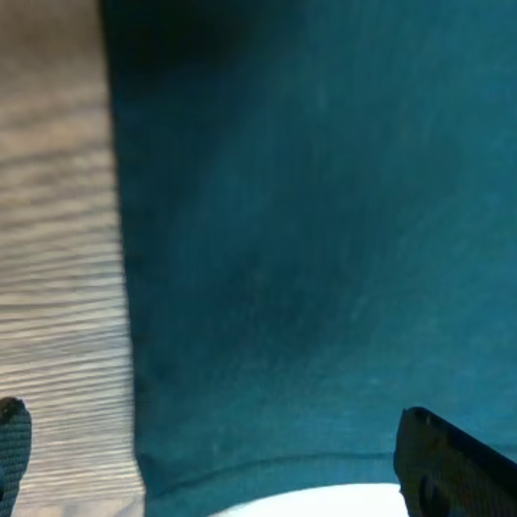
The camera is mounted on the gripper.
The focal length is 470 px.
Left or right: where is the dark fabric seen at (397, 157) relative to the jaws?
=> right
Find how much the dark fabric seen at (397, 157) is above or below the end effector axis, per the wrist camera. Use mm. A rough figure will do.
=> up by 45 mm
